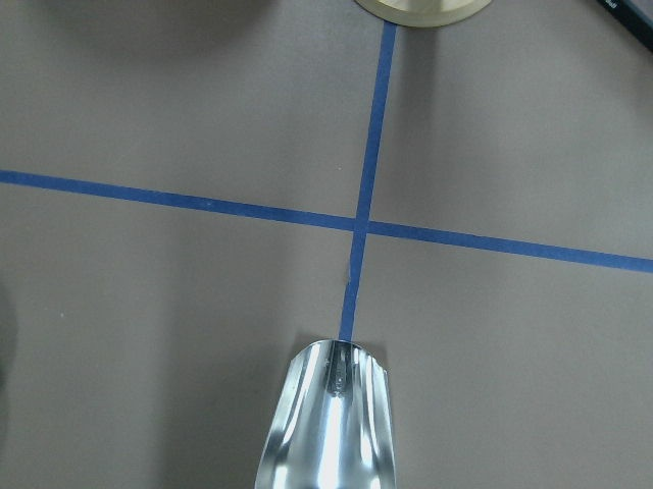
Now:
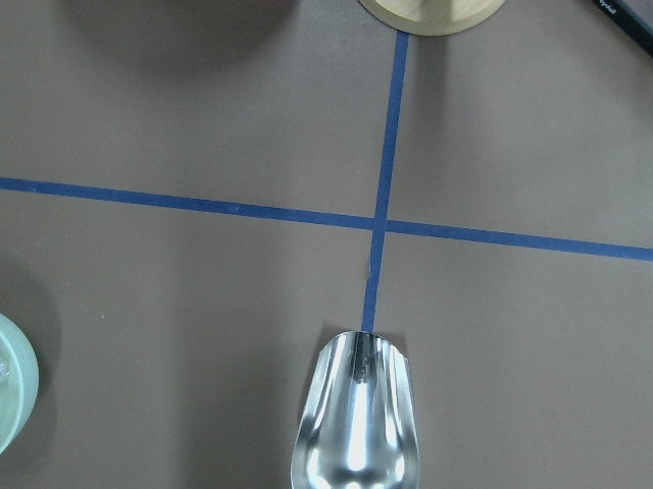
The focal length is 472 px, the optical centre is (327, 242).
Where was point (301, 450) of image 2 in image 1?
[268, 468]
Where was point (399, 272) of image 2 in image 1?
[380, 277]
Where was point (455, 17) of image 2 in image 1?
[446, 8]
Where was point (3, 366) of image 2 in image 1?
out of view
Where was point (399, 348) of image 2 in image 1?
[378, 360]
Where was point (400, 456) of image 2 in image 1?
[375, 478]
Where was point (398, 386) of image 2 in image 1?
[375, 401]
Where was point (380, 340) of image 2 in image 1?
[357, 351]
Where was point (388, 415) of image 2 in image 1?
[364, 432]
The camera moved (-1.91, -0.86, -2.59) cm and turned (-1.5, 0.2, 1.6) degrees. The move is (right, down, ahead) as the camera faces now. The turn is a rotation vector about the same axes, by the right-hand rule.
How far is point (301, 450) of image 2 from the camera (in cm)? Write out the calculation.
Same point in image 1: (268, 468)
Lens distortion: small
Corrected for the turn = (268, 468) rotated by (1.5, -0.2, -1.6) degrees = (273, 455)
Disparity in x = 273 − 301 = -28 px
Pixels from centre = 273 − 327 = -54 px
Depth = (focal length × move right − pixels from centre × move ahead) ÷ disparity = (472 × (-1.91) − (-54) × (-2.59)) ÷ (-28) = (-901.52 − 139.86) ÷ (-28) = -1041.38 ÷ (-28) = 37.2 cm
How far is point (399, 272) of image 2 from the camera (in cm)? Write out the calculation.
Same point in image 1: (380, 277)
Lens distortion: small
Corrected for the turn = (380, 277) rotated by (1.5, -0.2, -1.6) degrees = (379, 263)
Disparity in x = 379 − 399 = -20 px
Pixels from centre = 379 − 327 = 52 px
Depth = (focal length × move right − pixels from centre × move ahead) ÷ disparity = (472 × (-1.91) − 52 × (-2.59)) ÷ (-20) = (-901.52 − (-134.68)) ÷ (-20) = -766.84 ÷ (-20) = 38.3 cm
